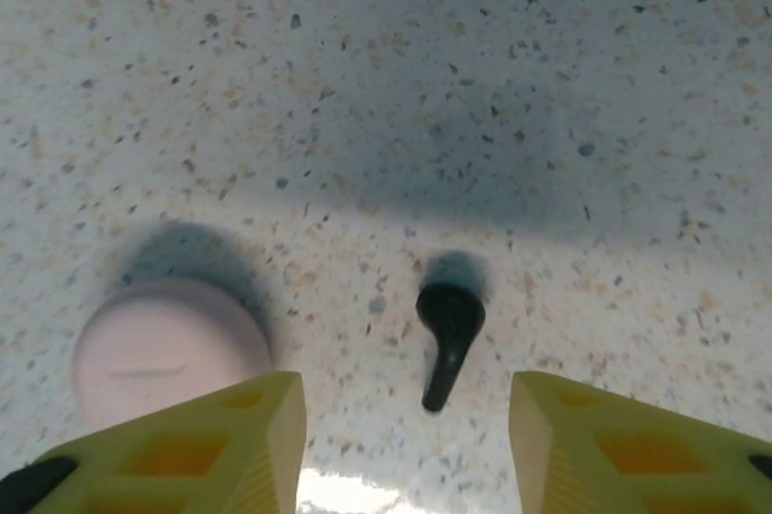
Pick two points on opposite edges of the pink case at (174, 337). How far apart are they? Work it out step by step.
Real size ≈ 4.5 cm
Endpoints: (72, 372), (249, 313)
Size in the image = √((249 − 72)² + (372 − 313)²) = 187 px
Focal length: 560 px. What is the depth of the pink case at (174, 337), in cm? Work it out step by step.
Depth = focal length × real size ÷ size in the image = 560 × 4.5 ÷ 187 = 13.5 cm
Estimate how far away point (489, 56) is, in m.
0.131
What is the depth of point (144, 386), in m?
0.131
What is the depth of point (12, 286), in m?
0.156
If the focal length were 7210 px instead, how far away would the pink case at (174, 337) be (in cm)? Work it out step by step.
Depth = focal length × real size ÷ size in the image = 7210 × 4.5 ÷ 187 = 173.5 cm
